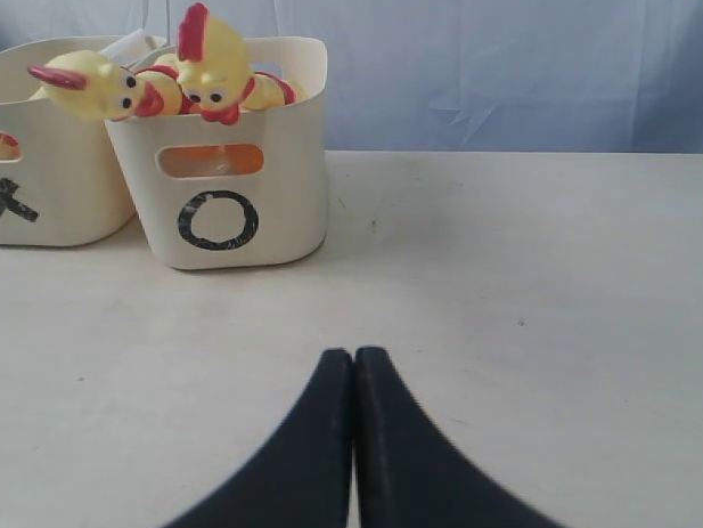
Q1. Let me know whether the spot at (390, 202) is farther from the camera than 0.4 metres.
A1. yes

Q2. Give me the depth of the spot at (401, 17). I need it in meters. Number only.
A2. 0.703

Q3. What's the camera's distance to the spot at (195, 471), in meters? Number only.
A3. 0.327

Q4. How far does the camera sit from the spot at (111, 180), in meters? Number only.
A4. 0.524

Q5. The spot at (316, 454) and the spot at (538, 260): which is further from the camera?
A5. spot at (538, 260)

